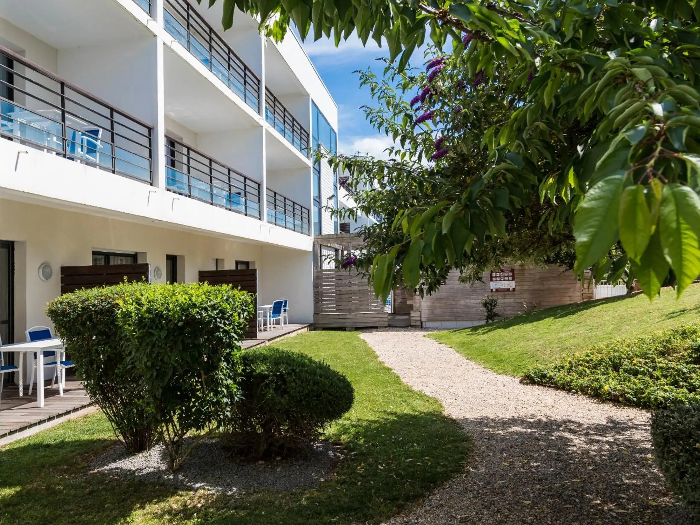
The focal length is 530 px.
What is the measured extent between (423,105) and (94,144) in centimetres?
563

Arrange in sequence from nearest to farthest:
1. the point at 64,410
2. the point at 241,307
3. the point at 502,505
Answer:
1. the point at 502,505
2. the point at 241,307
3. the point at 64,410

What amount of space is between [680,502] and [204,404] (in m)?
3.62

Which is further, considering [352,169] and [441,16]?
[352,169]

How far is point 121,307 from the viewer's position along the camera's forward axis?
4.63 m

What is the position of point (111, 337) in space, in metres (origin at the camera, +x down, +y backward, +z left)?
(0.70, -4.85, 2.21)

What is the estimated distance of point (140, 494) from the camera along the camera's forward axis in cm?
424

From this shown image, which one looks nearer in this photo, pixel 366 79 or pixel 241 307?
pixel 241 307

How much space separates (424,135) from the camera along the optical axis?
538 centimetres

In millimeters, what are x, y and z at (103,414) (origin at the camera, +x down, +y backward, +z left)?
(1918, -6603, 3115)

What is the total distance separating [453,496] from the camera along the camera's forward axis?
4111mm

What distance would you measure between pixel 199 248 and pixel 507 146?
13.2 m

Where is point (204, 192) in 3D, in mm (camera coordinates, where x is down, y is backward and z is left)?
(-1553, -11571, 3199)

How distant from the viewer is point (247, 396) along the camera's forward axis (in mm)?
4783

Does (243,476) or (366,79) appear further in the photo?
(366,79)

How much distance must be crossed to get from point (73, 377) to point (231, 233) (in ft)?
15.5

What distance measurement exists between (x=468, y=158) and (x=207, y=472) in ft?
12.0

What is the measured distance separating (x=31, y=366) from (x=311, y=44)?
300 inches

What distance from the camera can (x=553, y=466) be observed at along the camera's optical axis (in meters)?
4.72

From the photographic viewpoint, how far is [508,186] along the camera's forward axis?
79.0 inches

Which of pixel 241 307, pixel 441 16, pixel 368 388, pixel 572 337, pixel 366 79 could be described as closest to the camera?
pixel 441 16

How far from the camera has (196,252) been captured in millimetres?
14504

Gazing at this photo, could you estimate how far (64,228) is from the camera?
9.12 meters
